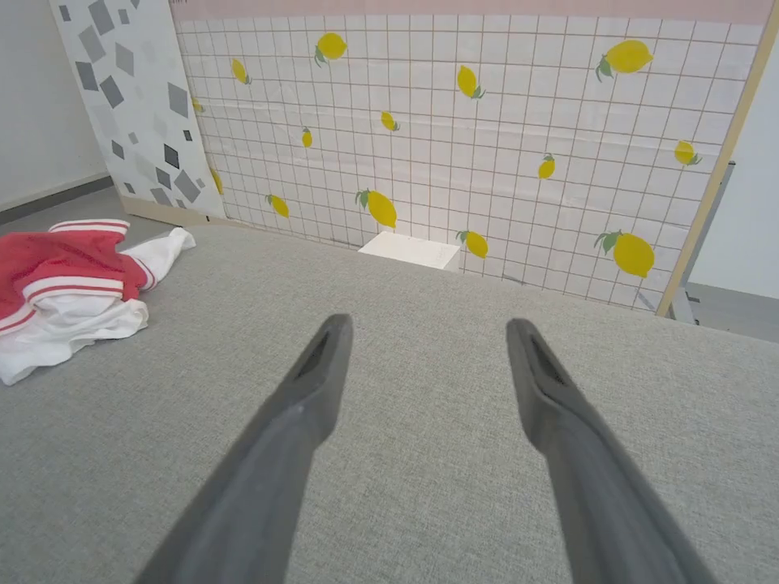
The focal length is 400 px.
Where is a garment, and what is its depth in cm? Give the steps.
Location: (32, 297)
Endpoints: (28, 232), (76, 351)
Apparent size = √((76 − 28)² + (351 − 232)²) = 128 px
Actual size ≈ 10.6 cm
Depth = focal length × actual size / apparent size = 400 × 10.6 / 128 = 33.1 cm
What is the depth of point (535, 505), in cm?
21.4
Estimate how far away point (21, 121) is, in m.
1.458
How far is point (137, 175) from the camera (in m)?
1.369
